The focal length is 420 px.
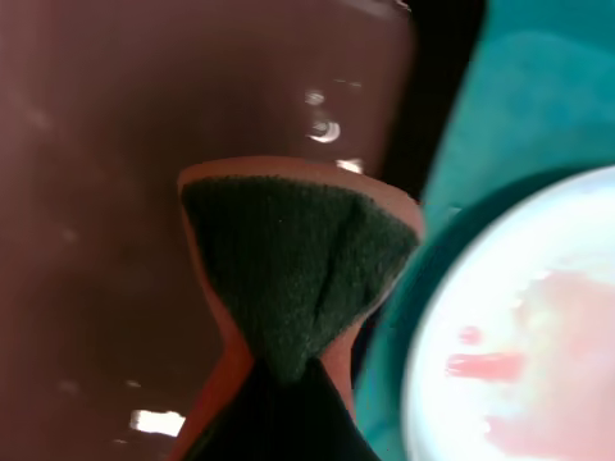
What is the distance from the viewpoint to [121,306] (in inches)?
6.67

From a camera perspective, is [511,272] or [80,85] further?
[511,272]

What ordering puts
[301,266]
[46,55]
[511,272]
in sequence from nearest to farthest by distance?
[301,266], [46,55], [511,272]

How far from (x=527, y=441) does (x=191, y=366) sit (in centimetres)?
15.9

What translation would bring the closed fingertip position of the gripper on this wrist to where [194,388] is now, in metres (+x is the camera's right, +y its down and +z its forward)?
(-0.043, 0.035, 0.083)

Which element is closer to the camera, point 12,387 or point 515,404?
point 12,387

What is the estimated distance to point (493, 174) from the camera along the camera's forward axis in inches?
7.01

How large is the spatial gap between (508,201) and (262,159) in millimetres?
105

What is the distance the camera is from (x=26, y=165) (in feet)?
0.516

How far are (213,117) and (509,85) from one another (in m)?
0.121

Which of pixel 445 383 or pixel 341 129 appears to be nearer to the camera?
pixel 341 129

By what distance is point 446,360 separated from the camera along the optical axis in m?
0.188

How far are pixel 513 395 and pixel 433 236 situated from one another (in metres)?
0.085

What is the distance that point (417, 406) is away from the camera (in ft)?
0.623

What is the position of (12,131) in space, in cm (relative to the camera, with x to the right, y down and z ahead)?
(-11.5, -3.9, 15.5)

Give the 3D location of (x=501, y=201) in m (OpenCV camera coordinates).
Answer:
(0.082, -0.012, 0.180)

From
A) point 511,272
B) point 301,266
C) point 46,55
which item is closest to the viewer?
point 301,266

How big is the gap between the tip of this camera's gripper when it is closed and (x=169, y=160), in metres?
0.104

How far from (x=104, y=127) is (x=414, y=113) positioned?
0.123 m

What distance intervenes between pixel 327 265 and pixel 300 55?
10.8 cm

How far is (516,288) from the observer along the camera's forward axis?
181mm

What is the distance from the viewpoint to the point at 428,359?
187 millimetres

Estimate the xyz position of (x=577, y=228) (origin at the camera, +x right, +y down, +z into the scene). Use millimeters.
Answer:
(110, -1, 175)

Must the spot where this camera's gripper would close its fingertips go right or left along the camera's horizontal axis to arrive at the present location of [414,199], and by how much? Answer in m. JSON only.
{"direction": "right", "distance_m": 0.050}

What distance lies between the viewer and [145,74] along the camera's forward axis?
158 mm

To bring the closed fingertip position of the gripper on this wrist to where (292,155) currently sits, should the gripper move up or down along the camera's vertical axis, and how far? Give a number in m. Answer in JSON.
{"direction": "up", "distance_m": 0.064}

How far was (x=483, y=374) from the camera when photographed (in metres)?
0.190
